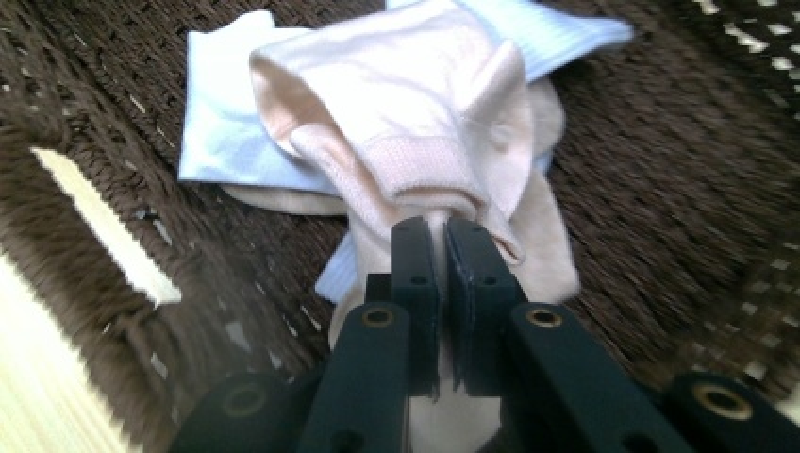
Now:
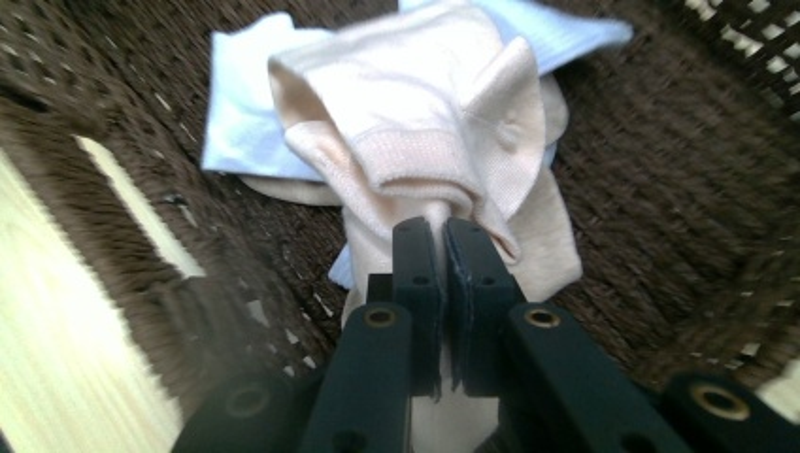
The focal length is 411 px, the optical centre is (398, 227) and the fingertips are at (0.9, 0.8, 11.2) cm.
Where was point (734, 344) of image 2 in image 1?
[738, 360]
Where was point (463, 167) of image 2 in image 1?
[469, 174]
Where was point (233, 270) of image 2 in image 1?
[211, 290]
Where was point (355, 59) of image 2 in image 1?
[353, 60]
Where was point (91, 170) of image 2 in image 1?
[50, 191]
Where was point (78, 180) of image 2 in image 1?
[33, 204]
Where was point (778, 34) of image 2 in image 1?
[784, 32]
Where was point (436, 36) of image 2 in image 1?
[430, 40]
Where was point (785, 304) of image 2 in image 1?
[792, 323]
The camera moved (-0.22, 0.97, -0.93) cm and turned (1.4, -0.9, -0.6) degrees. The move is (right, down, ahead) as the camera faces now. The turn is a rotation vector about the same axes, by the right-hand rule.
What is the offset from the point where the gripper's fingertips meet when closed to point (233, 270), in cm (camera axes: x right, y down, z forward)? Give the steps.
Same point in image 1: (211, 290)
Lens distortion: small
Without the rotation = (211, 290) rotated by (-1.4, 0.9, 0.6) degrees = (217, 298)
Shift in y = 298 - 270 = 28 px
Pixels from centre = 298 - 227 = 71 px
Depth = (focal length * move down - pixels from centre * move ahead) / shift = (411 * 0.97 - 71 * (-0.93)) / 28 = (398.67 - (-66.03)) / 28 = 464.7 / 28 = 16.6 cm
Right of the camera = (x - centre x) * depth / focal length = (233 - 398) * 16.6 / 411 = -6.7 cm
Down from the camera = (y - centre y) * depth / focal length = (270 - 227) * 16.6 / 411 = 1.7 cm
From the fingertips = (right, down, depth) - fingertips = (-6.7, 1.7, 16.6) - (0.9, 0.8, 11.2) = (-7.6, 0.9, 5.4) cm
Between the fingers? no
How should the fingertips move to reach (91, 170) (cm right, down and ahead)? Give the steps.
Same point in image 1: (50, 191)
Lens distortion: small
Without the rotation = (50, 191) rotated by (-1.4, 0.9, 0.6) degrees = (62, 198)
Shift in x = 62 - 91 = -29 px
Pixels from centre = 62 - 398 = -336 px
Depth = (focal length * move right - pixels from centre * move ahead) / shift = (411 * (-0.22) - (-336) * (-0.93)) / (-29) = (-90.42 - 312.48) / (-29) = -402.9 / (-29) = 13.9 cm
Right of the camera = (x - centre x) * depth / focal length = (91 - 398) * 13.9 / 411 = -10.4 cm
Down from the camera = (y - centre y) * depth / focal length = (170 - 227) * 13.9 / 411 = -1.9 cm
From the fingertips = (right, down, depth) - fingertips = (-10.4, -1.9, 13.9) - (0.9, 0.8, 11.2) = (-11.3, -2.7, 2.7) cm
Between the fingers? no
